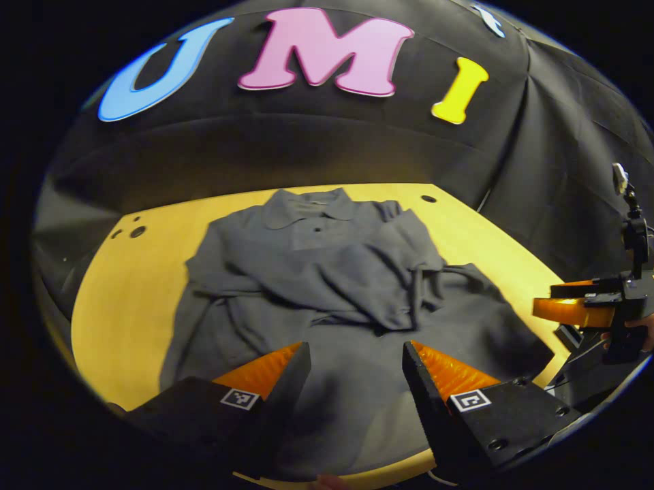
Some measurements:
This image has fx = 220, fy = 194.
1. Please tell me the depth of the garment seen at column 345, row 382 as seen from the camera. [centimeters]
Roughly 18.4 cm.
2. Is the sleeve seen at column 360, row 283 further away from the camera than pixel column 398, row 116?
No.
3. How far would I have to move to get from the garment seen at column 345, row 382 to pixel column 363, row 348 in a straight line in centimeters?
Roughly 5.2 cm.
